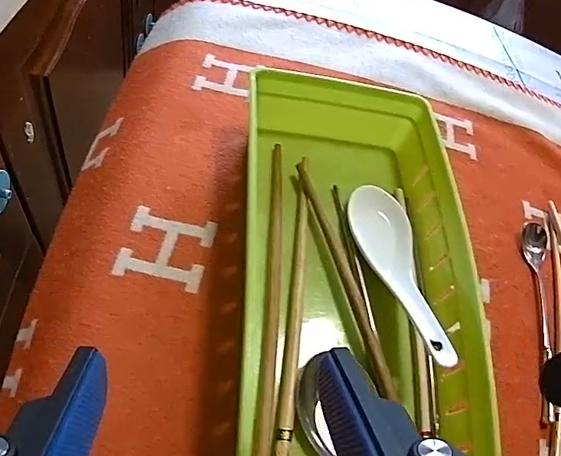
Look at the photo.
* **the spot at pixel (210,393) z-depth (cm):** 20.9
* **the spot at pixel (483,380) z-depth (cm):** 19.6
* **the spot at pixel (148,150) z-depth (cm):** 27.8
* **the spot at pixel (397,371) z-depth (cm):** 23.5
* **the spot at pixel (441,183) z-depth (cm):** 26.3
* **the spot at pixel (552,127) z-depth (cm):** 39.8
